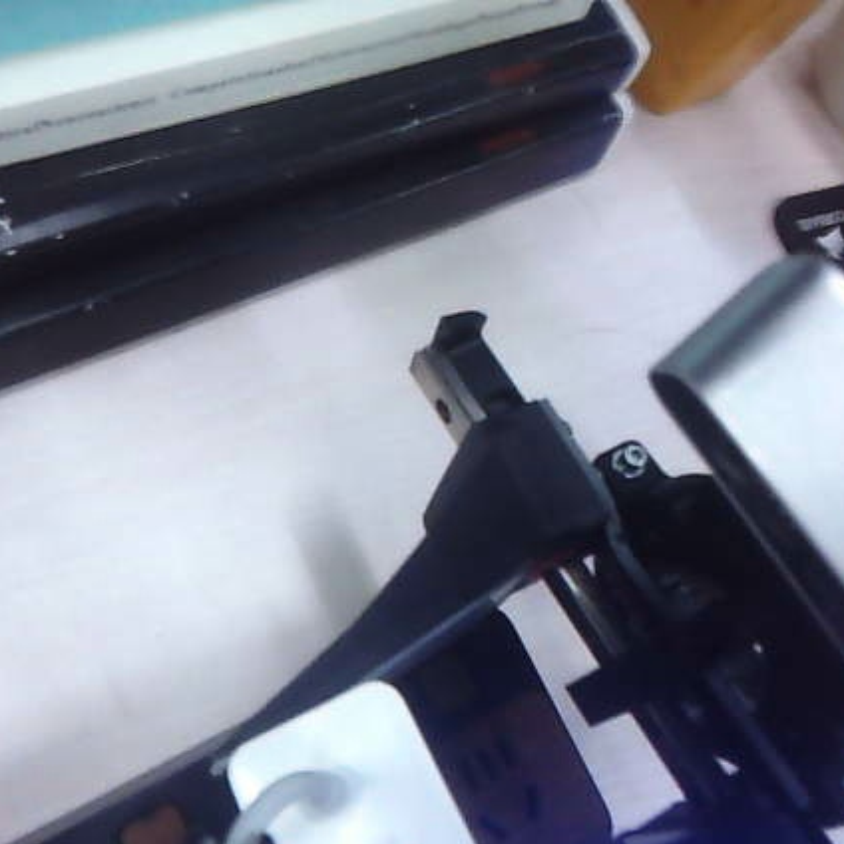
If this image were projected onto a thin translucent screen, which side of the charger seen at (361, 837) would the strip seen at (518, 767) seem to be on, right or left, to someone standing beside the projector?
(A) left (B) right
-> (B) right
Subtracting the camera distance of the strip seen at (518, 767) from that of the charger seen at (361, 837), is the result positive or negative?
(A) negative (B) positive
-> (A) negative
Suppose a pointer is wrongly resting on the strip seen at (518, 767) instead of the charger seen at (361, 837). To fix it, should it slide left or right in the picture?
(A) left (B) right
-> (A) left
